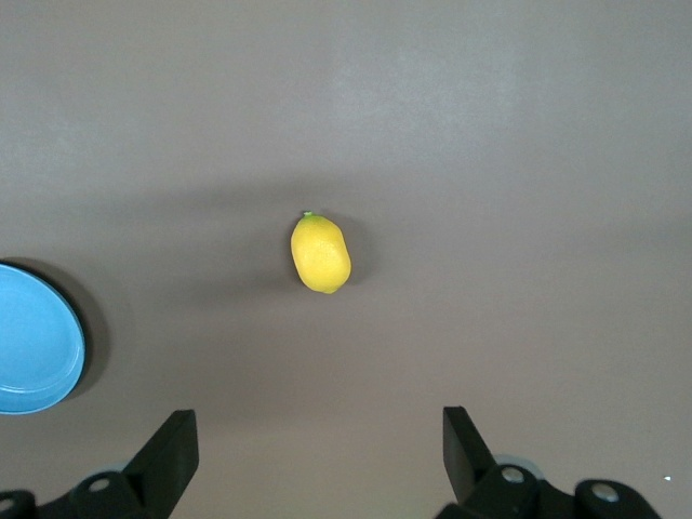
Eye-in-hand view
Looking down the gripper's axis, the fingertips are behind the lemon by 28.1 cm.
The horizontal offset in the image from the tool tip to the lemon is 1.8 cm to the left.
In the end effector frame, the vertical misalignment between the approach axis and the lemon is 4.4 cm up.
